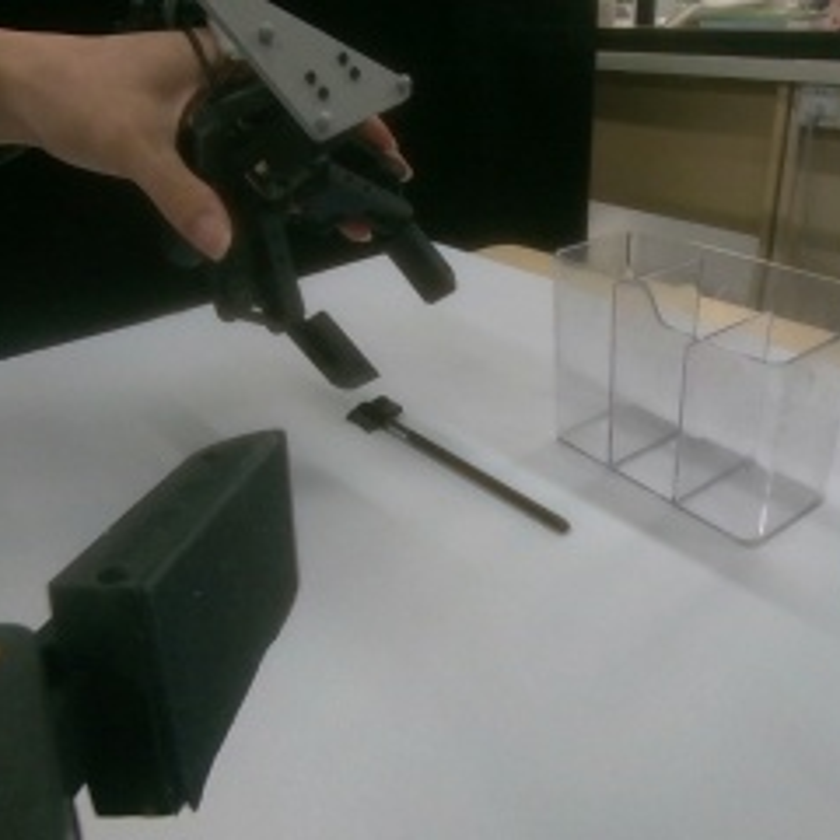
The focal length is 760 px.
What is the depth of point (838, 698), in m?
0.25
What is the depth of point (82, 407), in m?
0.45
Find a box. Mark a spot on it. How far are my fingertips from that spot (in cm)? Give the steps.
Where the fingertips would meet: at (567, 464), depth ≈ 11.2 cm
Box: at (740, 425), depth ≈ 30.2 cm
Ahead = object depth − fingertip depth = 30.2 − 11.2 = 19.0 cm
Right of the fingertips ≈ 8.4 cm
Down from the fingertips ≈ -0.4 cm
Straight-line distance = √(ahead² + right² + down²) = √(19.0² + 8.4² + (-0.4)²) = 20.8 cm
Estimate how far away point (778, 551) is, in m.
0.32
